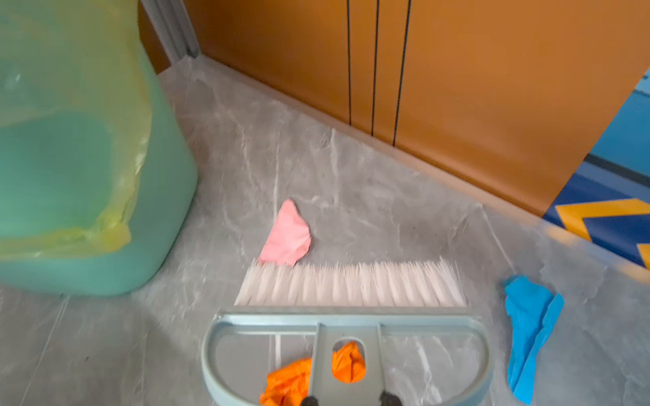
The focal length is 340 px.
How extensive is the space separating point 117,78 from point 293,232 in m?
0.207

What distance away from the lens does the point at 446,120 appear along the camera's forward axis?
1.281 feet

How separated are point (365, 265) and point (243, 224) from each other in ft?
0.888

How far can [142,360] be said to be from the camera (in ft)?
1.026

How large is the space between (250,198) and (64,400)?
0.237 metres

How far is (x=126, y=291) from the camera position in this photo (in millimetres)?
347

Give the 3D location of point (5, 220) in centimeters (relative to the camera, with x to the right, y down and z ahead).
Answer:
(-17.0, 0.9, 19.5)

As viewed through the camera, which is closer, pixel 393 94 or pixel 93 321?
pixel 93 321

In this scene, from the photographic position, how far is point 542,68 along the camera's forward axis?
290 mm

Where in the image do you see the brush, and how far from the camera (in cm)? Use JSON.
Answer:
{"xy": [349, 317], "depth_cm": 11.2}

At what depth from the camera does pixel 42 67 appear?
6.39 inches

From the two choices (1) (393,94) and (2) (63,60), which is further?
(1) (393,94)

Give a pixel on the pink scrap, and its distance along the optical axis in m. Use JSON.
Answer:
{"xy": [286, 236], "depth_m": 0.370}

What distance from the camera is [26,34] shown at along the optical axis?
6.25 inches

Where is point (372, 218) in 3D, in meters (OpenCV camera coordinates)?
(0.054, 0.016, 0.378)

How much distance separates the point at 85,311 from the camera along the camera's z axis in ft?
1.133

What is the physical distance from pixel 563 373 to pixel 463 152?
0.779 feet

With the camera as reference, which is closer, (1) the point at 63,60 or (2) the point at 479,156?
(1) the point at 63,60

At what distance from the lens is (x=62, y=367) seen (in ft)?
1.038
